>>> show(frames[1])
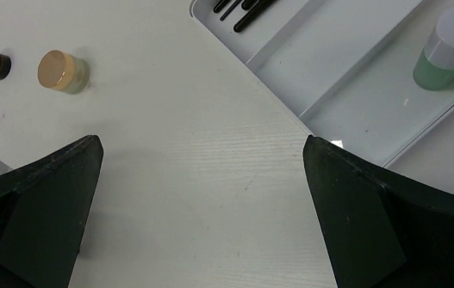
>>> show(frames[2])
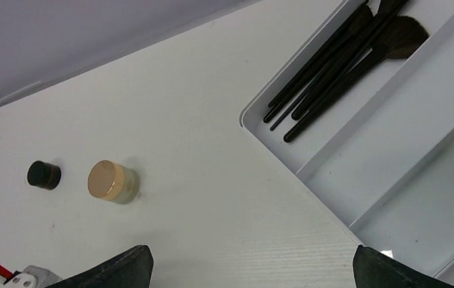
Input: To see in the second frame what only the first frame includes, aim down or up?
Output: down
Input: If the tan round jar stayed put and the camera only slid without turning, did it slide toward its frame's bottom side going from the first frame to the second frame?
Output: no
